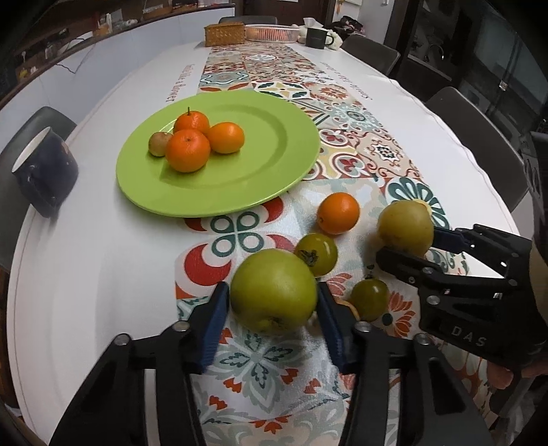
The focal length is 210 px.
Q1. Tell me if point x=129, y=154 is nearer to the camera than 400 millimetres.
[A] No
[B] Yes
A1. [B] Yes

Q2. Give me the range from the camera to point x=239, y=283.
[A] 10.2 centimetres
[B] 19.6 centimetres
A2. [A] 10.2 centimetres

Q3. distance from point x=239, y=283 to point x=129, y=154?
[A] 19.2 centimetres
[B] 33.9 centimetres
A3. [A] 19.2 centimetres

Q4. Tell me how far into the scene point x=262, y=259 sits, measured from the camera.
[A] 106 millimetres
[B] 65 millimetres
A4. [A] 106 millimetres

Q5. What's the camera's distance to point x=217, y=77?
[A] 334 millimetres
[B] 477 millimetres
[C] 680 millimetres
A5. [A] 334 millimetres

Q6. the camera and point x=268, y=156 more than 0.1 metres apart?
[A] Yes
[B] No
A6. [A] Yes

